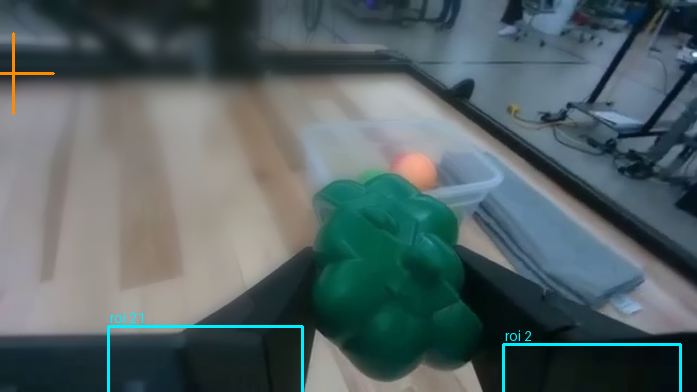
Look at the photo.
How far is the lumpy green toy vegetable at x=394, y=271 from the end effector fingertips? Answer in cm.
2.9 cm.
